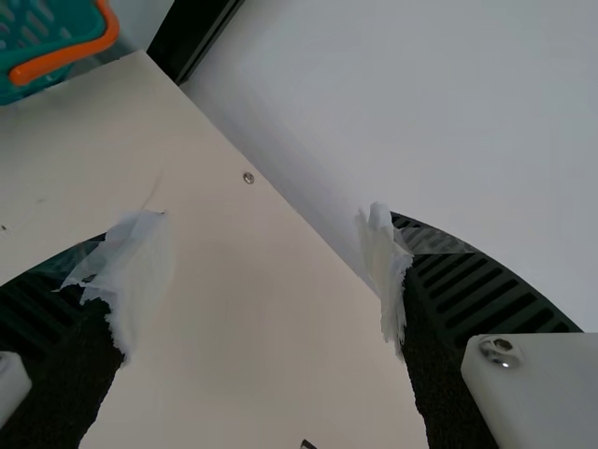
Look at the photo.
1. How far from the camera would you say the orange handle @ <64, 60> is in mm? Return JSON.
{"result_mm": 246}
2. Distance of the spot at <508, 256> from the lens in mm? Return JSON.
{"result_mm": 432}
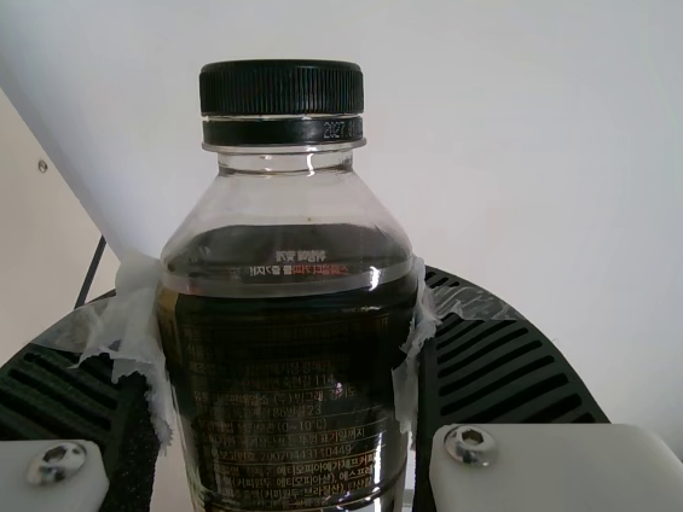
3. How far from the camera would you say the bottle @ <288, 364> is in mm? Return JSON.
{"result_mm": 90}
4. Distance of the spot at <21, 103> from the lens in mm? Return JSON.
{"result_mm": 533}
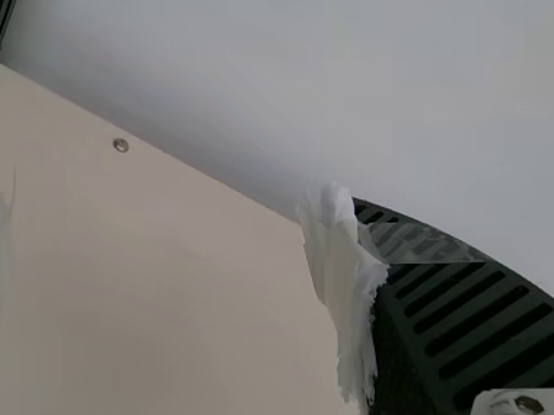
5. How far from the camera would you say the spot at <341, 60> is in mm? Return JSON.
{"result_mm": 489}
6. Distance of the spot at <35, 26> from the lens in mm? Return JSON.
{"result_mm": 472}
